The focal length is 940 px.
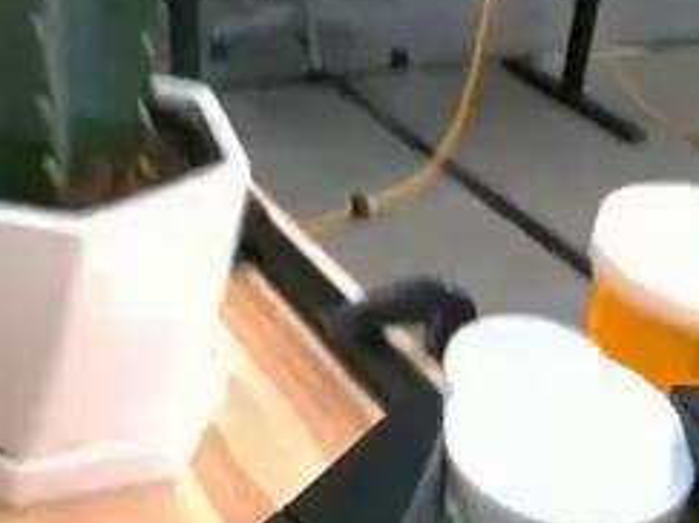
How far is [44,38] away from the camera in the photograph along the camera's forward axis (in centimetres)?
32.1

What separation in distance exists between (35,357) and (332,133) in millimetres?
2553

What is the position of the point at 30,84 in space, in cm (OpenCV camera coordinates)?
(-10.6, -6.0, 33.4)

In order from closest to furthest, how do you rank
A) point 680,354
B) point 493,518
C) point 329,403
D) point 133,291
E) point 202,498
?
1. point 493,518
2. point 680,354
3. point 133,291
4. point 202,498
5. point 329,403

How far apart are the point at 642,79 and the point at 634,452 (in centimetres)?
360.5

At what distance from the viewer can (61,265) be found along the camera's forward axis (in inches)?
12.98

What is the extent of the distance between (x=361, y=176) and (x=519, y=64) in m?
1.111

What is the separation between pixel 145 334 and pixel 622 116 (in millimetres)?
2961

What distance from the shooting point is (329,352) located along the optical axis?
1.626 feet

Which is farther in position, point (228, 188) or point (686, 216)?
point (228, 188)

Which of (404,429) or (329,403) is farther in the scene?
(329,403)

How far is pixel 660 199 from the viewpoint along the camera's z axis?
188 mm

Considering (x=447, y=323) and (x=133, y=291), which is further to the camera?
(x=447, y=323)

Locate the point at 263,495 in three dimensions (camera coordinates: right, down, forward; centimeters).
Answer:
(-3.5, 10.0, 40.5)

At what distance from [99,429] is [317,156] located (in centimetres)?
236.4

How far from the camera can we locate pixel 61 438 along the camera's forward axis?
1.254 ft

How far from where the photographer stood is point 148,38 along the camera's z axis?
0.349m

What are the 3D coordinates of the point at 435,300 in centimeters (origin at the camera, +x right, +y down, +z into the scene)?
(4.7, 2.0, 48.6)

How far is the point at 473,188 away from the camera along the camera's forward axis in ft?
8.519

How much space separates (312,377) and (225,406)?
0.047 metres

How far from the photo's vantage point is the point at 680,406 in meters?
0.095

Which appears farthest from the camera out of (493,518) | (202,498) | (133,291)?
(202,498)

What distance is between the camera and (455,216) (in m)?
2.465
